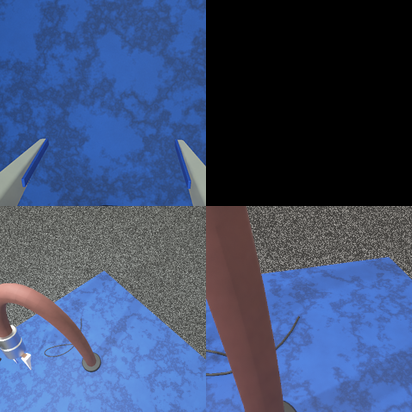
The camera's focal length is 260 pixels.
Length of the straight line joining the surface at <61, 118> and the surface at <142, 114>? about 79 mm
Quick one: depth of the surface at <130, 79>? about 248 mm
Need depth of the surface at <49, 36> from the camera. about 260 mm
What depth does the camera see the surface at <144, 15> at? about 241 mm
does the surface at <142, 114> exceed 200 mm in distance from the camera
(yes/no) yes
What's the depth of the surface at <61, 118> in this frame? about 263 mm
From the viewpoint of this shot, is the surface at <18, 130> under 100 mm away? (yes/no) no
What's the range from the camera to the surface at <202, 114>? about 237 mm
